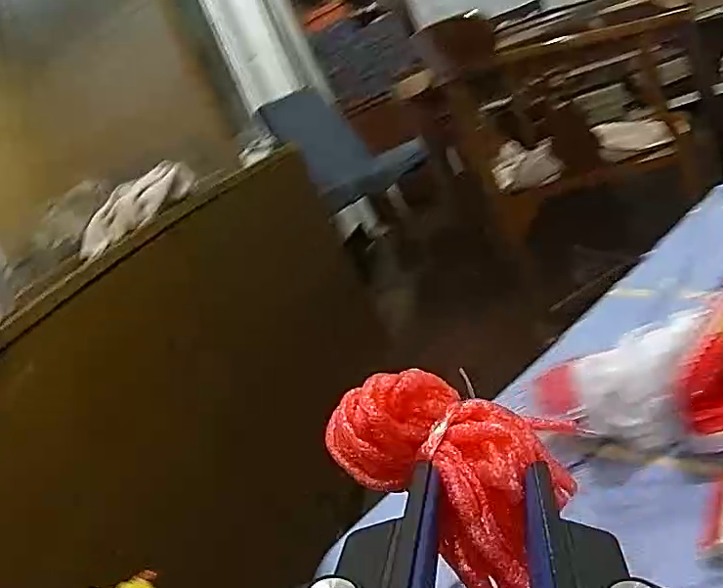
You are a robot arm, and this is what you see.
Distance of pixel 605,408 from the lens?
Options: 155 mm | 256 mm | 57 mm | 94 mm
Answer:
256 mm
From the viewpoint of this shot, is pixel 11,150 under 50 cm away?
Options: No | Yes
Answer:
No
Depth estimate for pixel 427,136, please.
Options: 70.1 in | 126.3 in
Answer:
70.1 in
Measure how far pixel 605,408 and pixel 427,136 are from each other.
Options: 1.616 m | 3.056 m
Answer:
1.616 m
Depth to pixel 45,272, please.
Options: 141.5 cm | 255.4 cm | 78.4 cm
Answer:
78.4 cm
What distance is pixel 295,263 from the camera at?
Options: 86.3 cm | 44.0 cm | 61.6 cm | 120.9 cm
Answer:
120.9 cm
